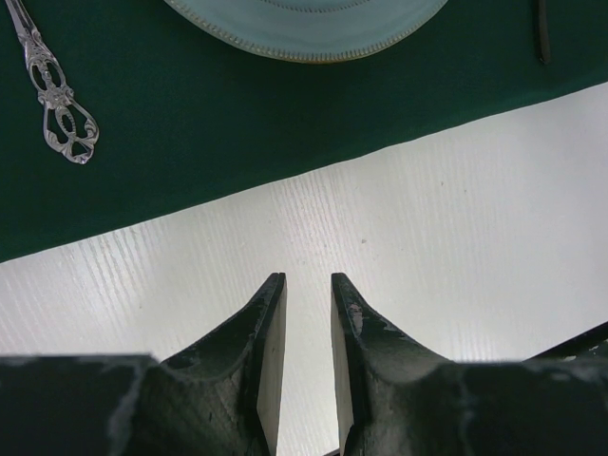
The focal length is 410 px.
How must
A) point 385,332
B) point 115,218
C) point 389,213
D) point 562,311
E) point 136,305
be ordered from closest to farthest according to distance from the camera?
1. point 385,332
2. point 115,218
3. point 136,305
4. point 389,213
5. point 562,311

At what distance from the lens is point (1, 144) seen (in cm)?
20.5

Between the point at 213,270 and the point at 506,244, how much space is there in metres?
0.221

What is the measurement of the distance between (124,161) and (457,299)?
248 mm

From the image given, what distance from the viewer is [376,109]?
0.252 metres

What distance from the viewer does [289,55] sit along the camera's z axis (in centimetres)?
21.7

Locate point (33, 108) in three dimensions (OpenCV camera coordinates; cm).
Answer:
(-13.5, -5.9, 20.6)

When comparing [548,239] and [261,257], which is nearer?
[261,257]

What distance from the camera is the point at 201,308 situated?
258 millimetres

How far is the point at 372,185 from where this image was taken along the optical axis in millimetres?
273

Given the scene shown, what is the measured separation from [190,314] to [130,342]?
3.8cm

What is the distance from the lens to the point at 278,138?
240mm

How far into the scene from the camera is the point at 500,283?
1.045ft

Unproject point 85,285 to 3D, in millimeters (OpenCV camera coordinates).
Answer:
(-125, 33, 237)

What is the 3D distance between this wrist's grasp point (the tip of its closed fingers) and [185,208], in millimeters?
114

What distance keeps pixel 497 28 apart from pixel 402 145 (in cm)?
9.8

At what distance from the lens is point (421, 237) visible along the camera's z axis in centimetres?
29.1

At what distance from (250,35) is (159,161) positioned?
0.083 metres

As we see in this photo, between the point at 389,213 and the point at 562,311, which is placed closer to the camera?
the point at 389,213

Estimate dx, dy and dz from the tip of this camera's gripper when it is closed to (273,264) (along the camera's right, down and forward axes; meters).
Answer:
(-0.021, 0.004, 0.115)

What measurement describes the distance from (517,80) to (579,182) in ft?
0.363

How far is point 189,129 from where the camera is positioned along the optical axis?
0.227m

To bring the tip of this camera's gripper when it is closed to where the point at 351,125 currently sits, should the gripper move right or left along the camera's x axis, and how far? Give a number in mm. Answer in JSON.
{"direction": "right", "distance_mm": 27}

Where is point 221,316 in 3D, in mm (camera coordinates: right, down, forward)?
(-52, 57, 262)

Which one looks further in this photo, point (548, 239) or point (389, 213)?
point (548, 239)

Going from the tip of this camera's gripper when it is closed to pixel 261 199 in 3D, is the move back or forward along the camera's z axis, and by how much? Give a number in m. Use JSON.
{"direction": "forward", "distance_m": 0.105}

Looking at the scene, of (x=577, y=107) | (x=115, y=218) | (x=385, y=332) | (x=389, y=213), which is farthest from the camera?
(x=577, y=107)
